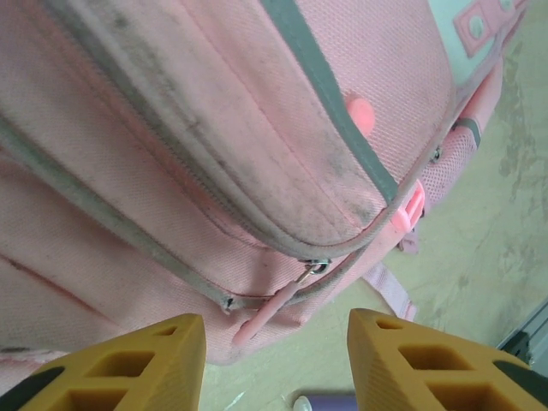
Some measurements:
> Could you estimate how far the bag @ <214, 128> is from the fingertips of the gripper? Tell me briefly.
2.2 inches in a straight line.
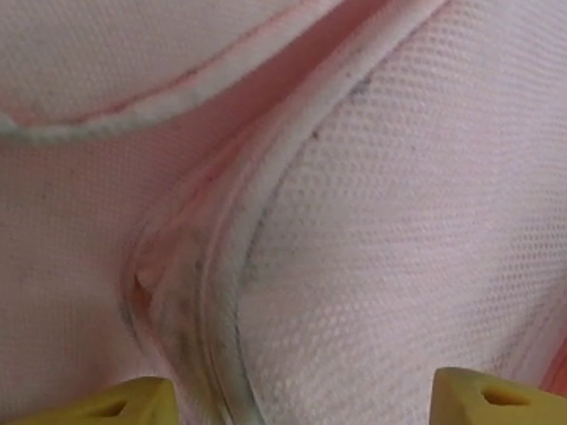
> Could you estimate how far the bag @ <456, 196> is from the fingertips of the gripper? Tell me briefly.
1.9 inches in a straight line.
